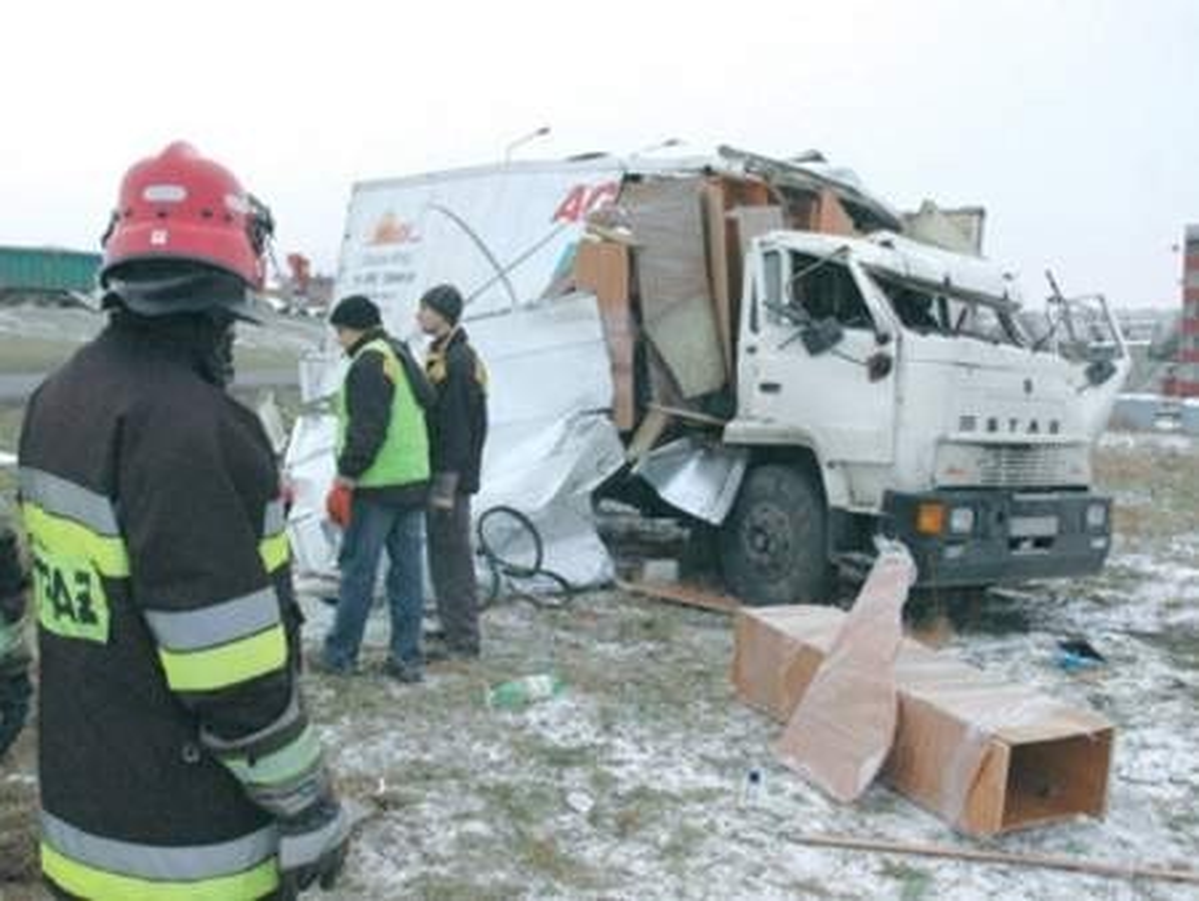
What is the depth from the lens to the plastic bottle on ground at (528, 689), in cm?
567.2
